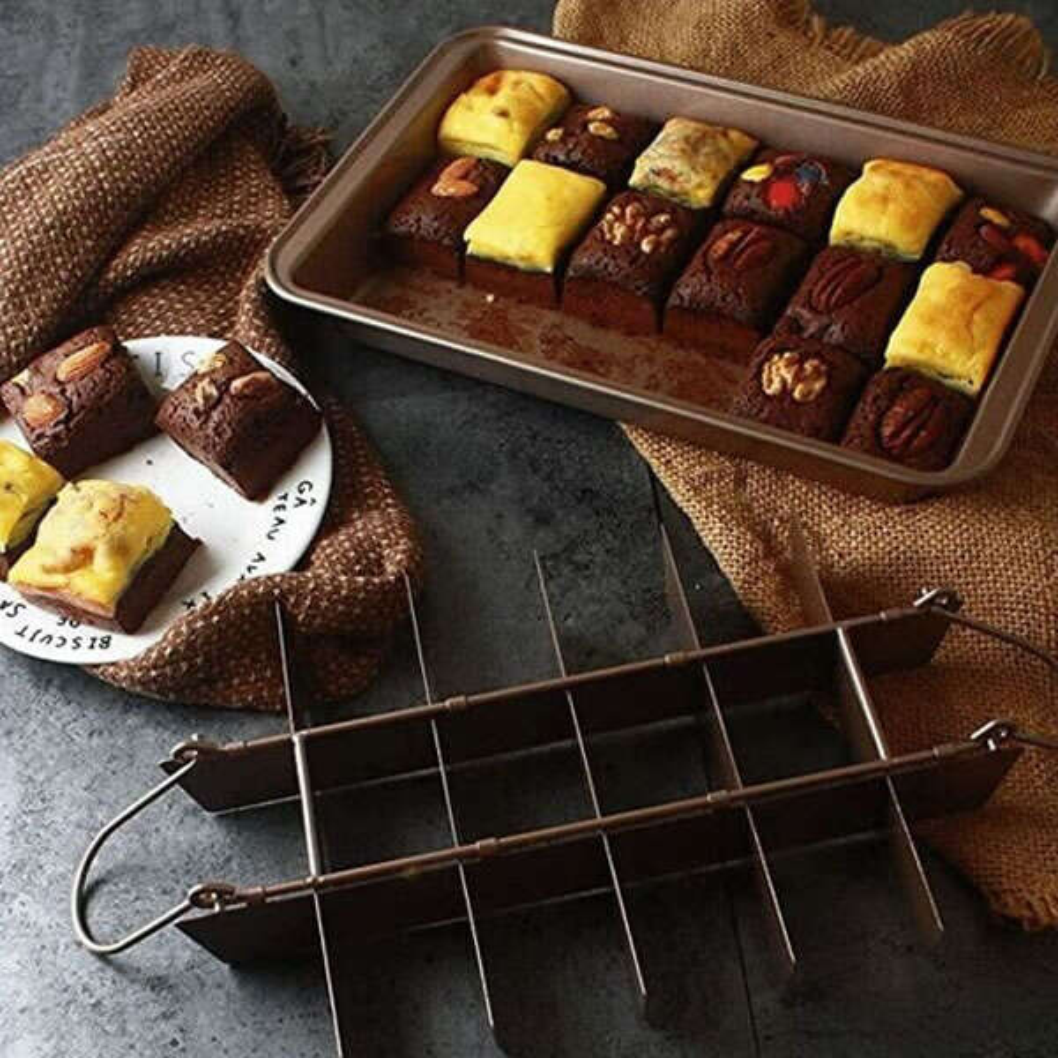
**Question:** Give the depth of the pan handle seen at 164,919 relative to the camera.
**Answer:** 83.1 cm.

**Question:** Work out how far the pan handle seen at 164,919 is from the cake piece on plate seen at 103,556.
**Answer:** 15.6 cm.

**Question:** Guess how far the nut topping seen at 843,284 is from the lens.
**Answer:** 99.1 cm.

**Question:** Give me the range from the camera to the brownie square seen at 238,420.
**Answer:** 95.5 cm.

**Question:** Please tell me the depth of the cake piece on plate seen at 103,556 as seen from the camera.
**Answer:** 91.2 cm.

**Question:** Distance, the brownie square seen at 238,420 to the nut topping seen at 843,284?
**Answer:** 26.2 cm.

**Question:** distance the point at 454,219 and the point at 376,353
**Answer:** 7.1 cm.

